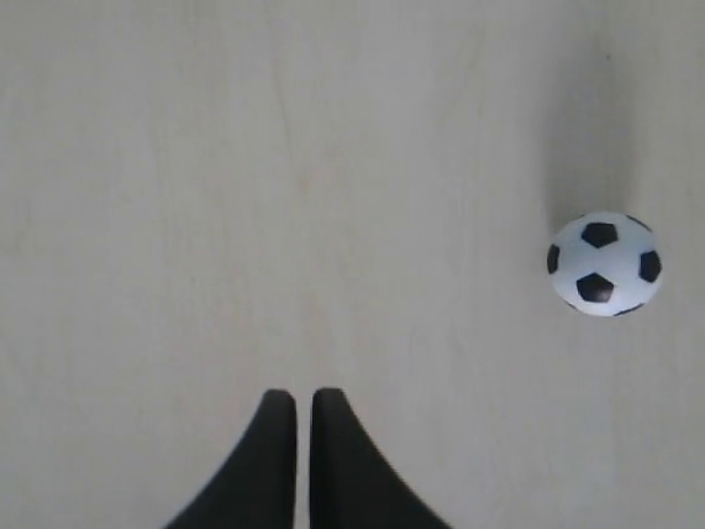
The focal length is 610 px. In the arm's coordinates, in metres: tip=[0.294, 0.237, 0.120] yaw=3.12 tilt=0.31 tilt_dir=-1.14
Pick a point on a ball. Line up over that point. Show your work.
Ball: pixel (601, 260)
Where the gripper would land: (343, 328)
Gap right in the picture: about 0.084 m
Gap up in the picture: about 0.032 m
Picture right, in the arm's axes = (cos(yaw), sin(yaw)) = (cos(3.12), sin(3.12)) = (-1.000, 0.022)
Picture up, in the arm's axes = (-sin(yaw), cos(yaw)) = (-0.022, -1.000)
Move = gap right * picture right + gap up * picture up = 0.084 * (-1.000, 0.022) + 0.032 * (-0.022, -1.000) = (-0.085, -0.030) m
Goal = tip + move = (0.294, 0.237) + (-0.085, -0.030) = (0.209, 0.207) m
Length of the move = sqrt((-0.085)^2 + (-0.030)^2) = 0.090 m
Lined up to begin with (within 0.02 m)? 0.090 >= 0.02, so no
